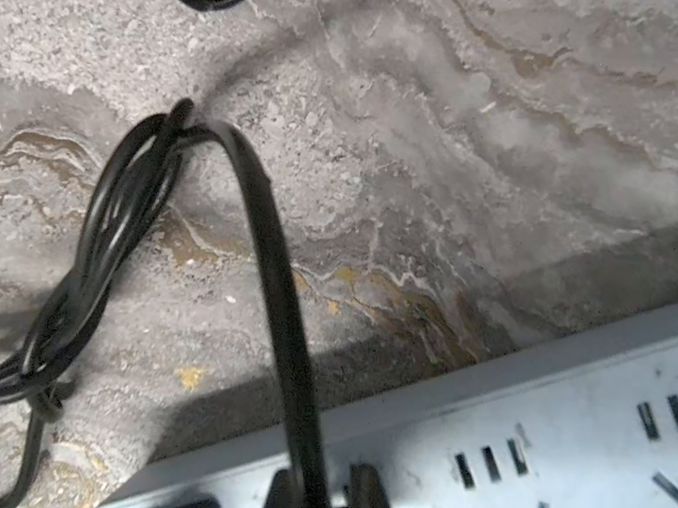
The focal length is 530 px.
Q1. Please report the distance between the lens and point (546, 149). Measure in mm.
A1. 148 mm

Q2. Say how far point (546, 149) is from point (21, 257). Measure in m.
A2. 0.174 m

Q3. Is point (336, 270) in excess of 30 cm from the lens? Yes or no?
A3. No

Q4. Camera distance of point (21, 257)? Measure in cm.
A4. 18.2 cm

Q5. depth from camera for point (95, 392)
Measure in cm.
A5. 18.2 cm

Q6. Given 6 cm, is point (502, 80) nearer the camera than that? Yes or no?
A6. No

